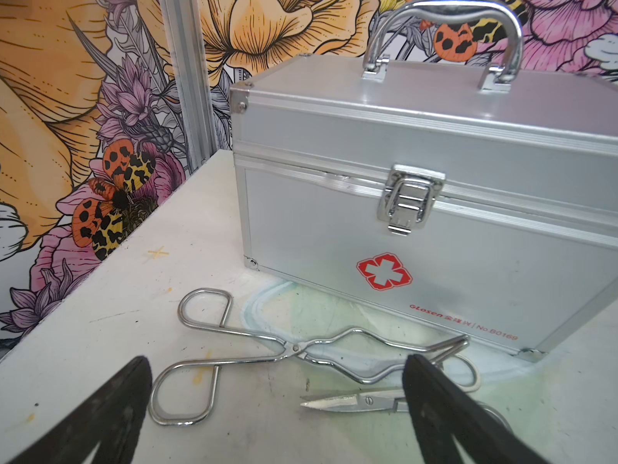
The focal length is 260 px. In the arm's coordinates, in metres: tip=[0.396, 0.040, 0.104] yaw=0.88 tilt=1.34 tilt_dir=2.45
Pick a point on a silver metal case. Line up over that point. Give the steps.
Silver metal case: at (438, 200)
Where the gripper would land: (279, 448)
Gap right in the image ≈ 0.096 m
Gap up in the image ≈ 0.090 m
Image right, in the arm's axes = (cos(yaw), sin(yaw)) = (cos(0.88), sin(0.88)) = (0.637, 0.771)
Image up, in the arm's axes = (-sin(yaw), cos(yaw)) = (-0.771, 0.637)
Move = gap right * image right + gap up * image up = 0.096 * (0.637, 0.771) + 0.090 * (-0.771, 0.637) = (-0.008, 0.131) m
New position = tip + move = (0.396, 0.040) + (-0.008, 0.131) = (0.388, 0.171) m
Length of the move = sqrt((-0.008)^2 + 0.131^2) = 0.131 m
Lined up already (within 0.02 m)? 0.131 >= 0.02, so no
